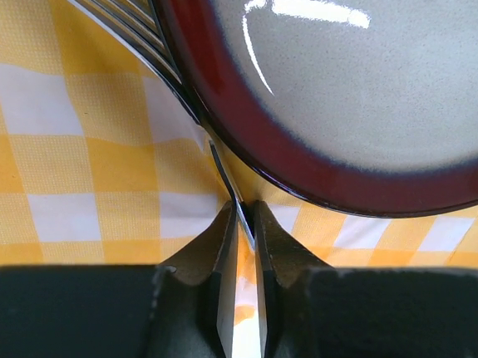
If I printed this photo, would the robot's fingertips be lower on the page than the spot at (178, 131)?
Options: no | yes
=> yes
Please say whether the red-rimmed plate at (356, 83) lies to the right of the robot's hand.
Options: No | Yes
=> Yes
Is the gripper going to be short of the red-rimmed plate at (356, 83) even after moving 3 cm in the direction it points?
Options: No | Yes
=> No
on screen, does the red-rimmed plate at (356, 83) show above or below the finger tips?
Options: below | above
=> above
